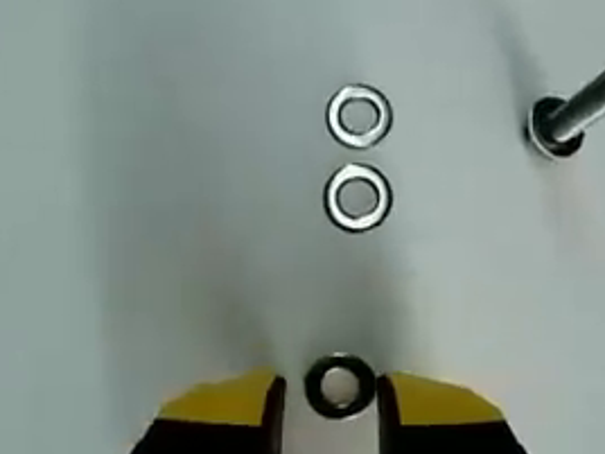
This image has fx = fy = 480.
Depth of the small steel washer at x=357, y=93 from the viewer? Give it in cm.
14.4 cm.

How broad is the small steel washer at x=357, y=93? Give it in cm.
1.9 cm.

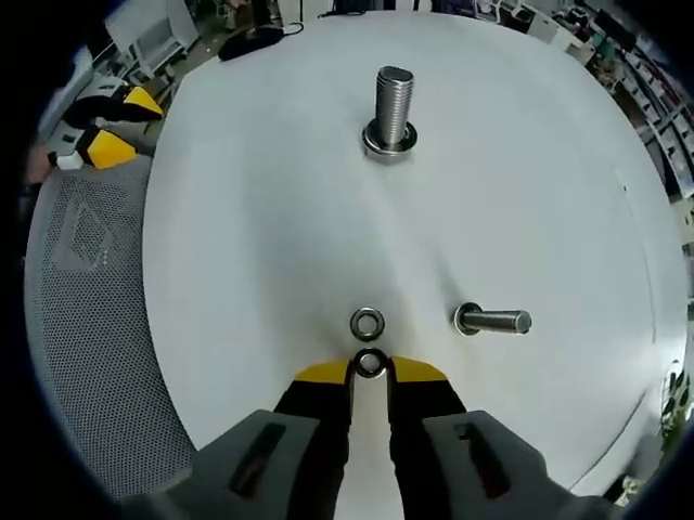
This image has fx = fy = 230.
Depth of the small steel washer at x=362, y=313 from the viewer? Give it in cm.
13.1 cm.

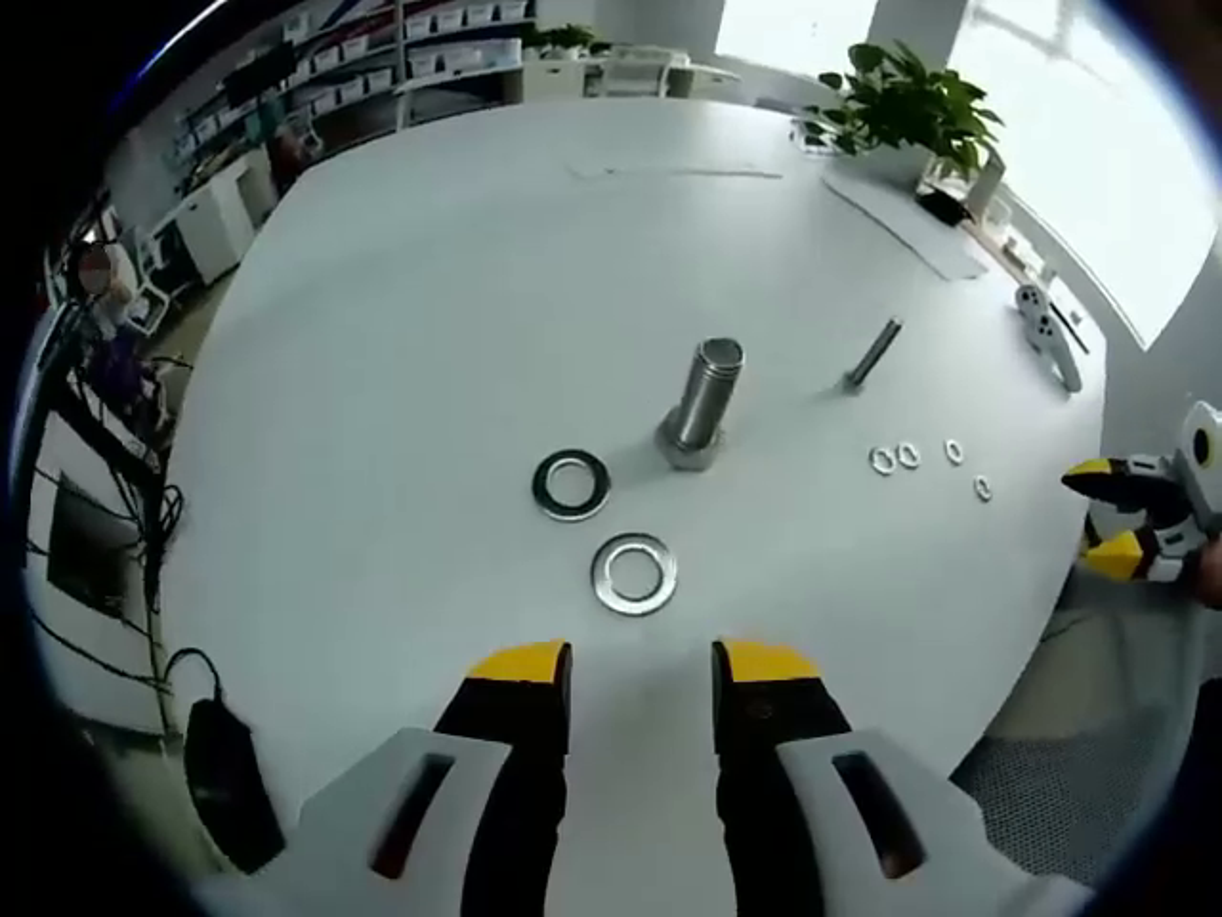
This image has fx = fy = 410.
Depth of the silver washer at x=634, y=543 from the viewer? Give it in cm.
17.5 cm.

